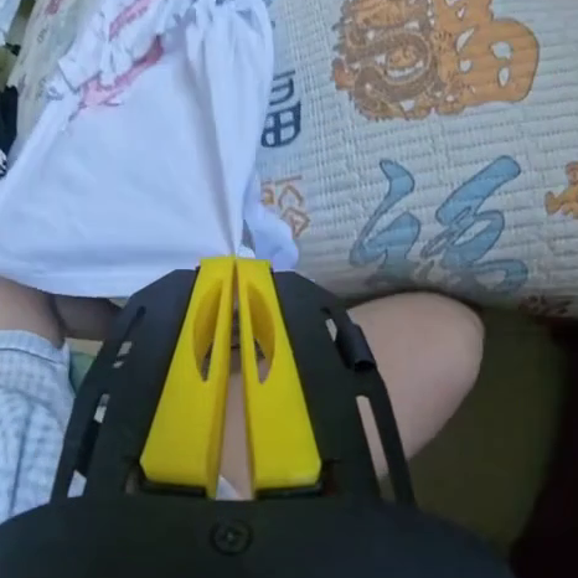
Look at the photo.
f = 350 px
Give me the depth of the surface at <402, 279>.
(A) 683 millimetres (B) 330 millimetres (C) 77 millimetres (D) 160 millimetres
B
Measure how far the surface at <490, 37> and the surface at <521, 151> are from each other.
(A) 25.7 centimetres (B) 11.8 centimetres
B
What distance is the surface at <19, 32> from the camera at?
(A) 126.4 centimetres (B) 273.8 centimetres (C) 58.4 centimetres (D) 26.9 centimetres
A
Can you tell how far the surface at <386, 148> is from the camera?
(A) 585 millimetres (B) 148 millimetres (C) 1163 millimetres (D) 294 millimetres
D
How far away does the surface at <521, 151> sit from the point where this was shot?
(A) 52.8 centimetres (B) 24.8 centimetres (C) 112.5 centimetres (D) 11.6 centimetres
B
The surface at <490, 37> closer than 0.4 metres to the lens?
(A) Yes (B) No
A
